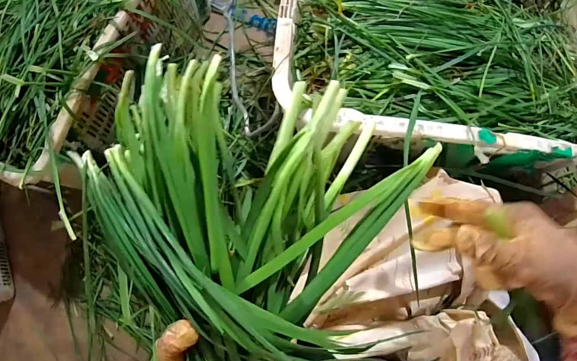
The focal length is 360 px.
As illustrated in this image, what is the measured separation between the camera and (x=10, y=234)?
32.37 inches

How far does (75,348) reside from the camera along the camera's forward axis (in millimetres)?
760

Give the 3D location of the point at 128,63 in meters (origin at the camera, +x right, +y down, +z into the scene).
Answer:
(-0.317, -0.237, 0.638)

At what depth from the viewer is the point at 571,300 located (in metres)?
0.188

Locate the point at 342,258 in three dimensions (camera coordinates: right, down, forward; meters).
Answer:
(0.039, 0.057, 0.255)

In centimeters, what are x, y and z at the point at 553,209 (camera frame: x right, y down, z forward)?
(60.9, 5.3, 66.1)

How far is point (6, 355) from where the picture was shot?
77.4cm

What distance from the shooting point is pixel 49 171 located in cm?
51.1

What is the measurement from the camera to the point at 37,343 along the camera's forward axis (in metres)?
0.767

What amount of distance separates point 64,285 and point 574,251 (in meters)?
1.019

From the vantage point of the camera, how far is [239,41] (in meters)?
0.925

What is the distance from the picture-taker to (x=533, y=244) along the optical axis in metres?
0.202

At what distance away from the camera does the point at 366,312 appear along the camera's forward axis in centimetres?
39.9
